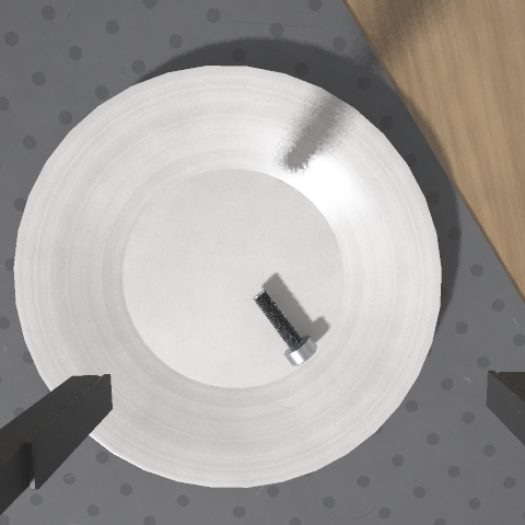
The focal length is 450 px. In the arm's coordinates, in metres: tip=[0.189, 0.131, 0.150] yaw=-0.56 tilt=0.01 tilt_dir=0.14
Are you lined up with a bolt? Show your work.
Bolt: pixel (287, 330)
Spot straight below the gripper: (296, 315)
Gap right in the picture ≈ -0.005 m
Gap up in the picture ≈ -0.004 m
Picture right, in the arm's axes = (cos(yaw), sin(yaw)) = (cos(-0.56), sin(-0.56)) = (0.847, -0.531)
Picture up, in the arm's axes = (-sin(yaw), cos(yaw)) = (0.531, 0.847)
Move = gap right × picture right + gap up × picture up = -0.005 × (0.847, -0.531) + (-0.004) × (0.531, 0.847) = (-0.006, -0.001) m
Target = tip + move = (0.189, 0.131) + (-0.006, -0.001) = (0.183, 0.130) m
Distance to move = √((-0.006)² + (-0.001)²) = 0.006 m
Lined up (within 0.02 m)? 0.006 < 0.02, so yes
